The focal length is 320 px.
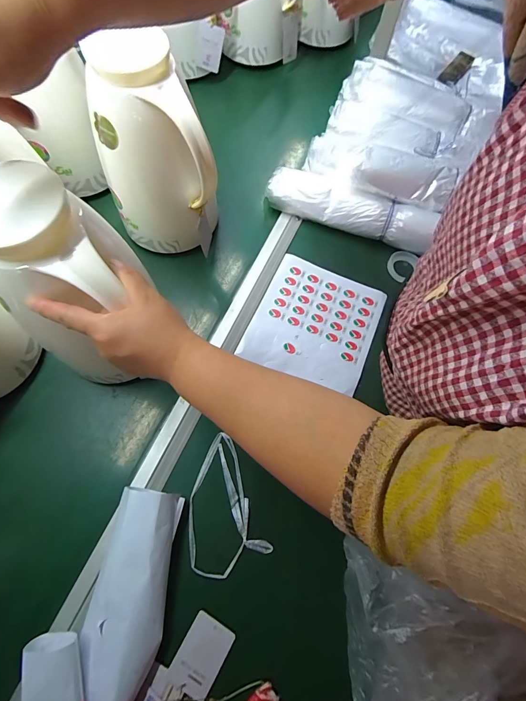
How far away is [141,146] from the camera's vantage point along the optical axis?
1.312ft

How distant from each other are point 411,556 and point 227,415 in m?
0.161

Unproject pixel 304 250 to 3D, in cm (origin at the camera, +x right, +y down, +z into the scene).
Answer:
(7.3, -17.5, 57.8)

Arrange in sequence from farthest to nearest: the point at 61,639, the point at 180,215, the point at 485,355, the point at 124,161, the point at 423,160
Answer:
the point at 423,160
the point at 180,215
the point at 124,161
the point at 61,639
the point at 485,355

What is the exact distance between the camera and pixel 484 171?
251 mm

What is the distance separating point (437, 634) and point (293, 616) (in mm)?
161

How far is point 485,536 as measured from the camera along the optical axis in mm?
167

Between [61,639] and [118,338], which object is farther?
[61,639]

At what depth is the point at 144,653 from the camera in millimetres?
330

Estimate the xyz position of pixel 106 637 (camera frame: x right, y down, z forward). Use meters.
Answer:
(-0.166, 0.304, 0.329)

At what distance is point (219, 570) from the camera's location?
38.5 centimetres

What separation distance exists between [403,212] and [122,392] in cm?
53.4

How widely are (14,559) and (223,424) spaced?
1.278 ft

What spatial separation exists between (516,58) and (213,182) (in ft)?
1.049

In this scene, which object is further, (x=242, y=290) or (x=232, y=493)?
(x=242, y=290)

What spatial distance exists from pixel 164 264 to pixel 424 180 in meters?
0.449

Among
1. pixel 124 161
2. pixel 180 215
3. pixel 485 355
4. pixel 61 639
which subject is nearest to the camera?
pixel 485 355

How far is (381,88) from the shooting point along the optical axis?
0.589 meters

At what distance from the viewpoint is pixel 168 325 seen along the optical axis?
285 millimetres

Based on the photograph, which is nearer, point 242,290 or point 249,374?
point 249,374

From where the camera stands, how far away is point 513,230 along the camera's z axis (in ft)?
0.559

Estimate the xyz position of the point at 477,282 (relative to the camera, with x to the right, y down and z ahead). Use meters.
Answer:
(0.128, -0.040, 0.196)

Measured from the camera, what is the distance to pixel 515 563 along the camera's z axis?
0.156 meters
